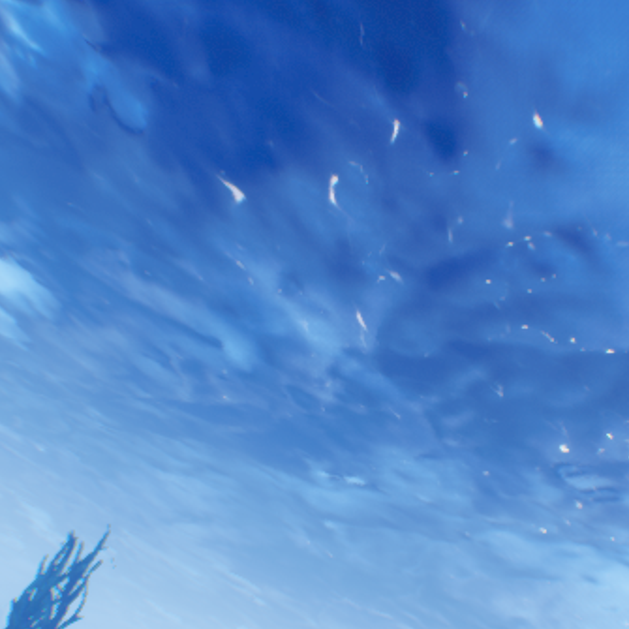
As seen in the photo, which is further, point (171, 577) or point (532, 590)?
point (171, 577)

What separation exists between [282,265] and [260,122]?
100 inches

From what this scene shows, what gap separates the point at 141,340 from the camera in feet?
47.9

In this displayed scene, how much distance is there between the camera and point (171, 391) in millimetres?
15928

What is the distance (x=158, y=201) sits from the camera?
10.8 m

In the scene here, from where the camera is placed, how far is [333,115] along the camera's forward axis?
8177 mm

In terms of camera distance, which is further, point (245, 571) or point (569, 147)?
point (245, 571)

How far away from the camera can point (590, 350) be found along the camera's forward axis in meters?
8.91

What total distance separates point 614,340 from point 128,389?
12.8 meters

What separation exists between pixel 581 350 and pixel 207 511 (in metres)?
17.0

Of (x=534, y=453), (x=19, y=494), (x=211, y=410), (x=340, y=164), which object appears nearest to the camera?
(x=340, y=164)

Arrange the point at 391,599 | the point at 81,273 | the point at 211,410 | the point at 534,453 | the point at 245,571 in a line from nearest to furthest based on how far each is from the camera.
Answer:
the point at 534,453
the point at 81,273
the point at 211,410
the point at 391,599
the point at 245,571

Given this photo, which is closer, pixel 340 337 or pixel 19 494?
pixel 340 337

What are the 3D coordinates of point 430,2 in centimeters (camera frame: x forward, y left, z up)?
(674, -126, 317)

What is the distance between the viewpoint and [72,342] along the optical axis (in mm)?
16201

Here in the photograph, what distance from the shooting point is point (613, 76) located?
636 centimetres

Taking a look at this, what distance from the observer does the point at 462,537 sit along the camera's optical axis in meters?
15.2

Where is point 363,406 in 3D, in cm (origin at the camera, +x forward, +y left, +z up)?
(1267, -108, -202)

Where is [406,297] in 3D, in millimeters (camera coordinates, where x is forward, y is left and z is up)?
(9852, -1538, 223)

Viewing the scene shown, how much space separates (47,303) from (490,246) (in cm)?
1104

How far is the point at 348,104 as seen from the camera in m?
7.97

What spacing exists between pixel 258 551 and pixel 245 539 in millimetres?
916

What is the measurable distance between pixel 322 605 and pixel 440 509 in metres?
14.3
